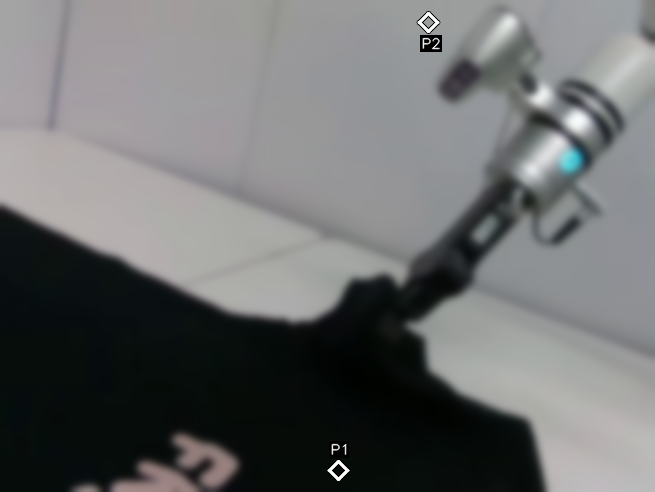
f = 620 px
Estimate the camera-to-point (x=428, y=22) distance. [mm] 811 mm
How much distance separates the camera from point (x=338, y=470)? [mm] 394 mm
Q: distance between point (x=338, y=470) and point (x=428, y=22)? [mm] 615 mm
